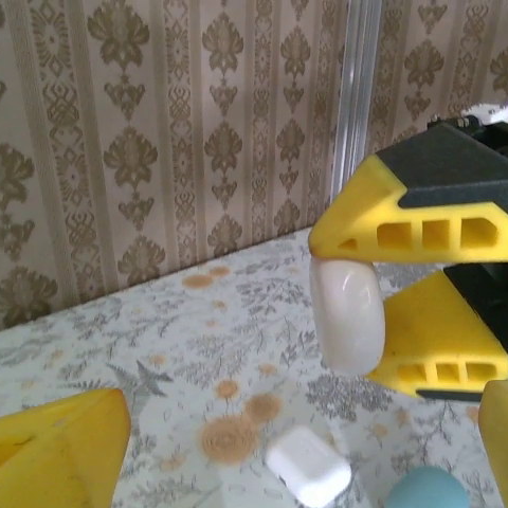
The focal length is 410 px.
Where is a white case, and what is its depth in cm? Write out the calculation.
Position in the image: (305, 463)
Edges: (287, 487), (328, 446)
Span in the image = sqrt((328 - 287)**2 + (487 - 446)**2) = 58 px
True span ~ 3.9 cm
Distance from the camera = focal length * true span / span in the image = 410 * 3.9 / 58 = 27.6 cm
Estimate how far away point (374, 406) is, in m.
0.360
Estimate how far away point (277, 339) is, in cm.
44.3
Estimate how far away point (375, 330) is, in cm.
12.9
